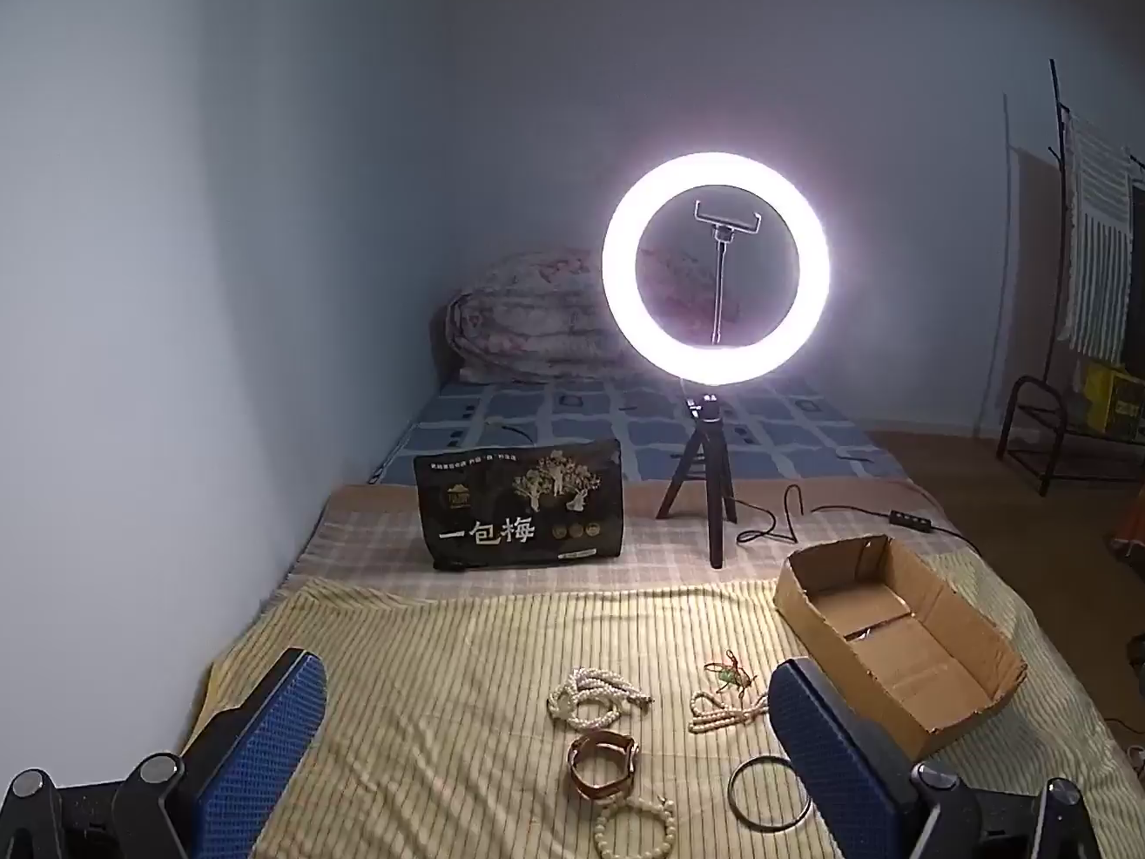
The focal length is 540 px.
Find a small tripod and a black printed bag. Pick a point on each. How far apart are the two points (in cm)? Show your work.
Small tripod: at (711, 449), depth: about 62.6 cm
Black printed bag: at (520, 504), depth: about 62.7 cm
Offset across the image: about 24.0 cm
Depth offset = 62.7 - 62.6 = 0.1 cm
Straight-line distance = sqrt(offset across the image^2 + depth offset^2) = sqrt(24.0^2 + 0.1^2) = 24.0 cm
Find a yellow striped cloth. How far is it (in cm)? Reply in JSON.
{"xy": [400, 670], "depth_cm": 49.8}
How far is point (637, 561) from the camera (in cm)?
65.6
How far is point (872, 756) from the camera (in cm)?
6.9
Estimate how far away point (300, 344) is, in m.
0.683
